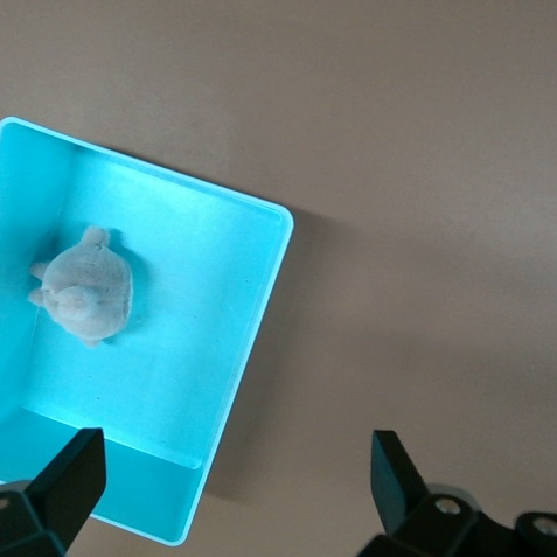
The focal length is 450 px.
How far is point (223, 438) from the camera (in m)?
0.498
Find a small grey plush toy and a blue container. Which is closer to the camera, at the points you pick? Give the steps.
Small grey plush toy: at (84, 292), depth ≈ 37.8 cm
Blue container: at (201, 244), depth ≈ 45.3 cm
Depths: 37.8 < 45.3
Answer: small grey plush toy
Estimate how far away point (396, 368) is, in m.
0.463
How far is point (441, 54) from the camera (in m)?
0.399
